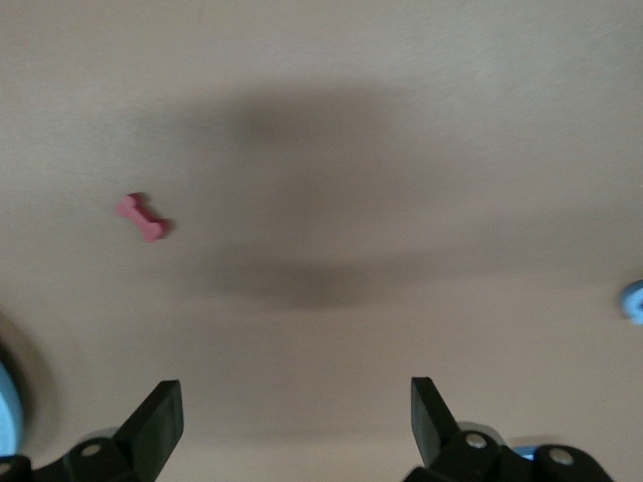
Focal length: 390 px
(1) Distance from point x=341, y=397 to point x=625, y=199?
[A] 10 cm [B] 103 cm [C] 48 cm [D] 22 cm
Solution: [D]
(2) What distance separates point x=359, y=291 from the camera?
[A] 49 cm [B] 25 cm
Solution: [B]
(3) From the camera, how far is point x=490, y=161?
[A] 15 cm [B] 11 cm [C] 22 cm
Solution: [C]
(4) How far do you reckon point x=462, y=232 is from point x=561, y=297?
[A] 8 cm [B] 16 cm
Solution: [A]
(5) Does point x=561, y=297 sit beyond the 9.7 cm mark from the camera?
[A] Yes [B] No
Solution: [A]
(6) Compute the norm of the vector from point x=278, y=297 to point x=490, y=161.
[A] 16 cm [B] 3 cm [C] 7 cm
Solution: [A]
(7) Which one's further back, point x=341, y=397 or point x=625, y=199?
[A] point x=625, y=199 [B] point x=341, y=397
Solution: [B]
